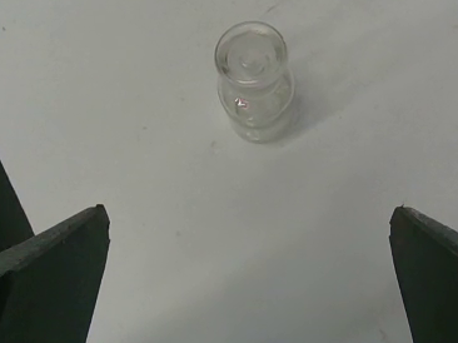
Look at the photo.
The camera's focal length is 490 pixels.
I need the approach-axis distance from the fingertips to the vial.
11.1 cm
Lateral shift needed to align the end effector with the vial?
0.3 cm right
